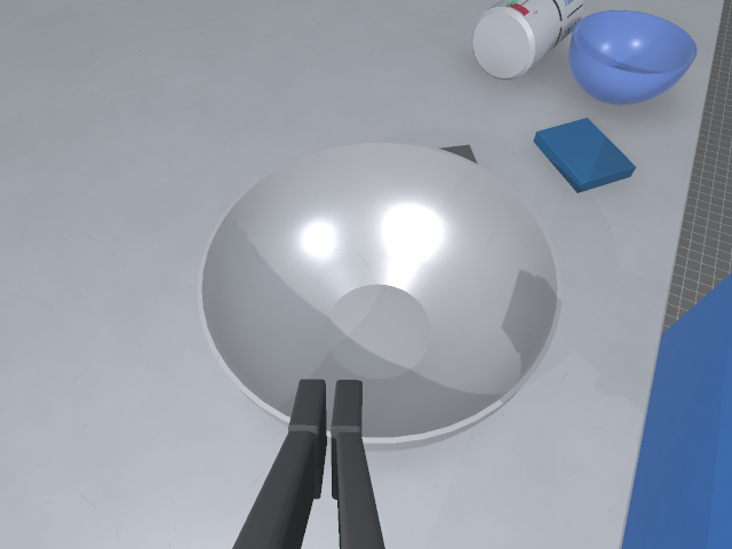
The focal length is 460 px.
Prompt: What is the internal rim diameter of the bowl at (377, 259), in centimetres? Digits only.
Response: 20.1

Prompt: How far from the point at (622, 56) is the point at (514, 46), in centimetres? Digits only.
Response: 14.0

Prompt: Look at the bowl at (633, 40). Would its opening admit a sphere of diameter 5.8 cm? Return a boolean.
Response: true

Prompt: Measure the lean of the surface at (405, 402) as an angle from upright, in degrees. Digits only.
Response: 53

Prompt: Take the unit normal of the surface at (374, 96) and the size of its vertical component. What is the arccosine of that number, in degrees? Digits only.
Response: 0

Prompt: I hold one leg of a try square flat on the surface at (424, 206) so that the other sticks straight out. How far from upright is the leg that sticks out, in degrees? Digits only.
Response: 59

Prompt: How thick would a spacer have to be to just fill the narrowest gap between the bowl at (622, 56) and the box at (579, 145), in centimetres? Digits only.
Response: 3.3

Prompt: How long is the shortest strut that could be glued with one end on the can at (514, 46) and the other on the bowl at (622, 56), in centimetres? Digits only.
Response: 1.1

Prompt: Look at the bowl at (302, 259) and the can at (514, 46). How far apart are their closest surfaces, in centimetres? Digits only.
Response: 22.4

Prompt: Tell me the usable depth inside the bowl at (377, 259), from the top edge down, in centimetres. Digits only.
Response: 8.7

